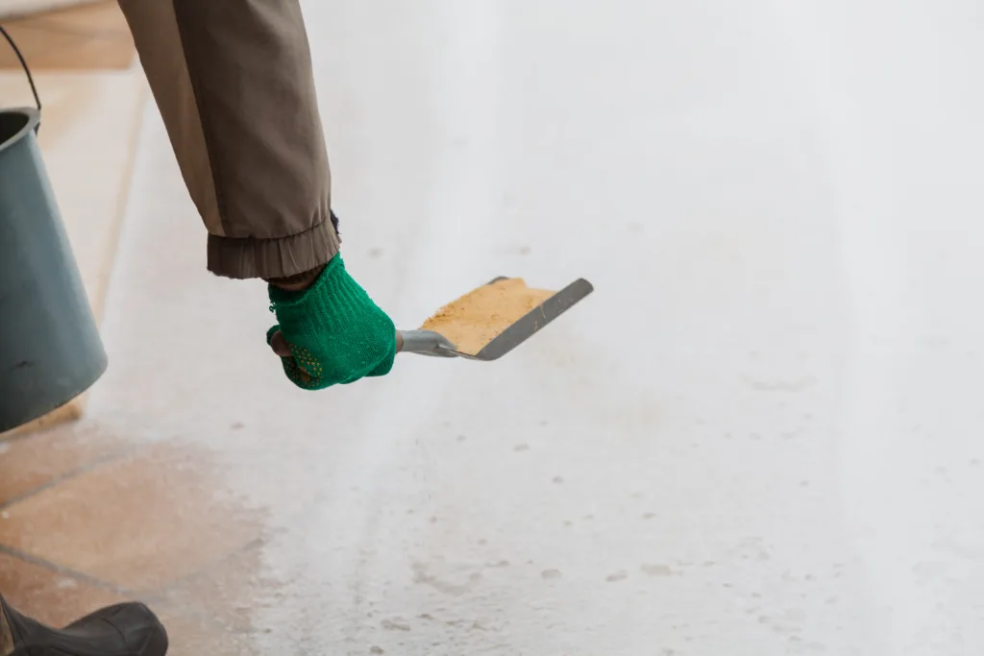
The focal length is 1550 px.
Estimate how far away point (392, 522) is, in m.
1.419
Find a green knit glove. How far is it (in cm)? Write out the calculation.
Position in the image: (332, 330)
Edges: (271, 285), (386, 373)
Size in pixels = √((386 - 271)² + (373 - 285)²) = 145 px
Physical size ≈ 10.7 cm
Distance from the camera = focal length · physical size / size in pixels = 1550 · 10.7 / 145 = 114.4 cm
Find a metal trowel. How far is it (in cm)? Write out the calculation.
Position in the image: (503, 337)
Edges: (401, 352), (593, 288)
Size in pixels = √((593 - 401)² + (352 - 288)²) = 202 px
Physical size ≈ 18.5 cm
Distance from the camera = focal length · physical size / size in pixels = 1550 · 18.5 / 202 = 142.0 cm
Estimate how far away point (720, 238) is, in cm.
183.9
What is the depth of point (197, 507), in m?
1.445
